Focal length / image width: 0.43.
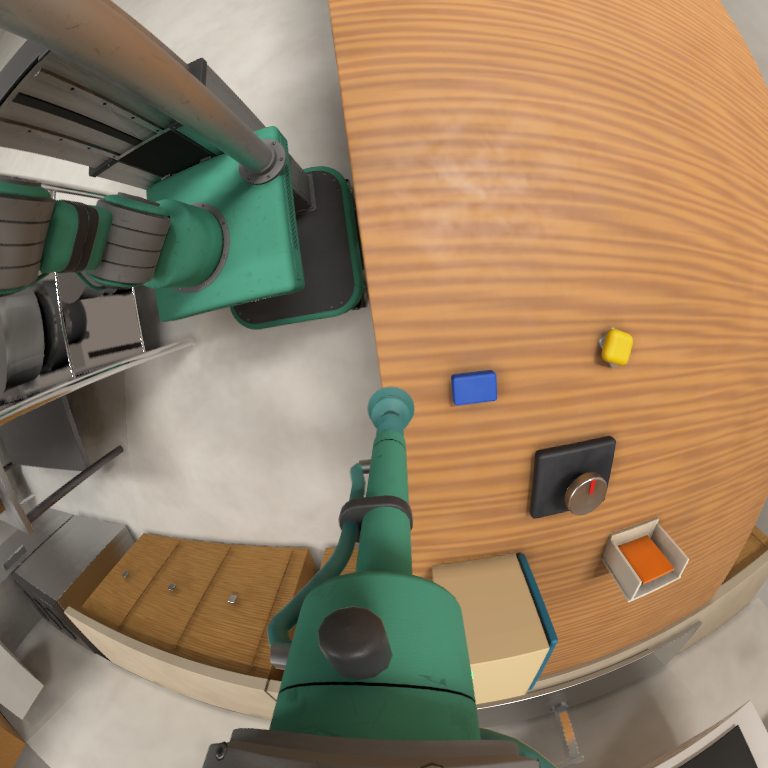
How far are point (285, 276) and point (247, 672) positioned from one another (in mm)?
1471

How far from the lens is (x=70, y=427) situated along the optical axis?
1.227m

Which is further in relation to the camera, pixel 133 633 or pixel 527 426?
pixel 133 633

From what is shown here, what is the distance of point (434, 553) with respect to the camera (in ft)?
1.753

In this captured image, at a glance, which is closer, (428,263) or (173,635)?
(428,263)

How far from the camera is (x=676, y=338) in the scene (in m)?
0.404

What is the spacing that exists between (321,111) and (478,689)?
6.200ft

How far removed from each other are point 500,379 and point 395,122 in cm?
38.5

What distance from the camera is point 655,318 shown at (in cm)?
39.8

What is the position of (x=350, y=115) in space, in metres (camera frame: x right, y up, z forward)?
(-0.045, 0.364, 0.341)

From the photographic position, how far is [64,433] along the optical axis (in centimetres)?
124.4

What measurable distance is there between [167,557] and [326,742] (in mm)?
2317

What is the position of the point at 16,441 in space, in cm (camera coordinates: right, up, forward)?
(-277.5, -43.4, 132.7)

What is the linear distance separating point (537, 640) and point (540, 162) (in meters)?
0.681

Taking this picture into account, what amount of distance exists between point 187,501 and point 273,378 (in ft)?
3.462

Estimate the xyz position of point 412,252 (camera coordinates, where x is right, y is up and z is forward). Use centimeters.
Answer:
(3.6, 16.8, 39.6)

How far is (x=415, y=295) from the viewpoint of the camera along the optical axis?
41.2 centimetres

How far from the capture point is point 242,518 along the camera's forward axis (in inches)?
66.30

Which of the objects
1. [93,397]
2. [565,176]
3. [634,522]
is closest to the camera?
[565,176]

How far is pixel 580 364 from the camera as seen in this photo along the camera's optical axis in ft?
1.401

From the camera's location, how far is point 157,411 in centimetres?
151.4

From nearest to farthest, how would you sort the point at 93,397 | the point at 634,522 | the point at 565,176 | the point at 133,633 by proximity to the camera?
the point at 565,176 → the point at 634,522 → the point at 133,633 → the point at 93,397

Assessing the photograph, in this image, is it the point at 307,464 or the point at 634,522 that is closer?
the point at 634,522
